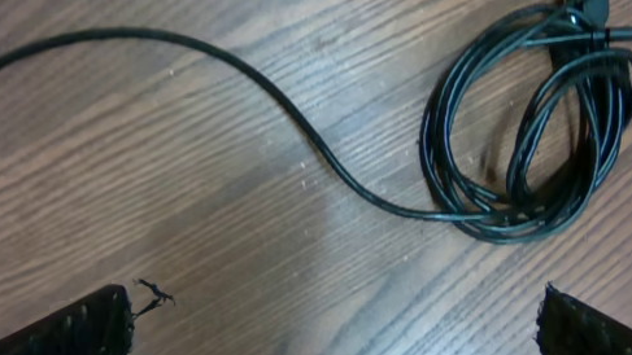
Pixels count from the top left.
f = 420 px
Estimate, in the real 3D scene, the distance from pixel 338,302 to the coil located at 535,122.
The distance is about 5.6 inches.
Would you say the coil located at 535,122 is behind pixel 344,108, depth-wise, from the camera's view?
no
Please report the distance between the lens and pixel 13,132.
Maybe 9.1 inches.
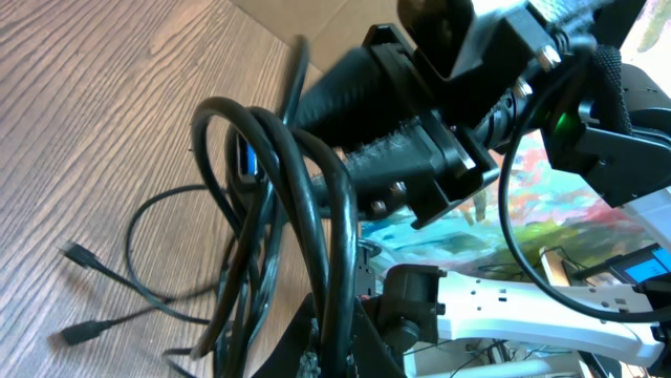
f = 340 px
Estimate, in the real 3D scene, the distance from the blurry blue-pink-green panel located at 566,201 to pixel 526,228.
The distance is about 6.9 inches.
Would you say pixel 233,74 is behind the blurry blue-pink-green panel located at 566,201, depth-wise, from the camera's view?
no
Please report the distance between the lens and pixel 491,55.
Maybe 4.9 inches.
